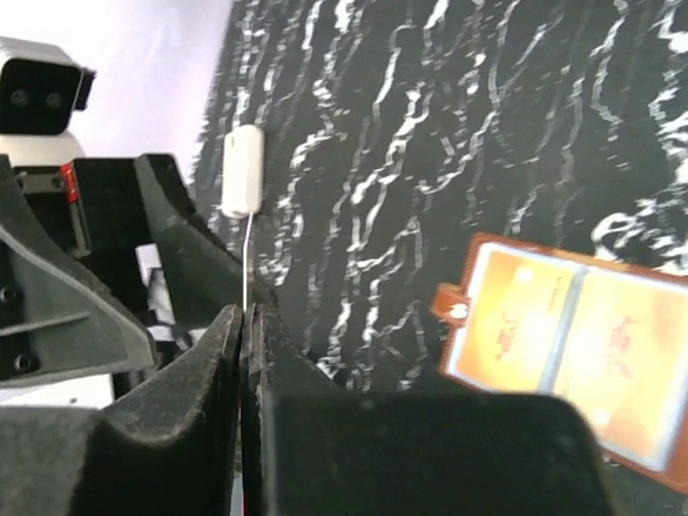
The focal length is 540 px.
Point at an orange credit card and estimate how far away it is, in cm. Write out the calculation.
Position in the image: (504, 350)
Opposite edges: (470, 312), (557, 332)
Size in the image = sqrt((557 - 470)^2 + (332 - 312)^2) = 89 px
Actual size: about 5.5 cm
Distance = focal length * actual size / size in the image = 540 * 5.5 / 89 = 33.4 cm
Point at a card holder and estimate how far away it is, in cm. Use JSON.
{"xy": [611, 337], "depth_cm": 29.2}
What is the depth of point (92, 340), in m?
0.206
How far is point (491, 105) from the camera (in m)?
0.384
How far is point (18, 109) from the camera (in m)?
0.263
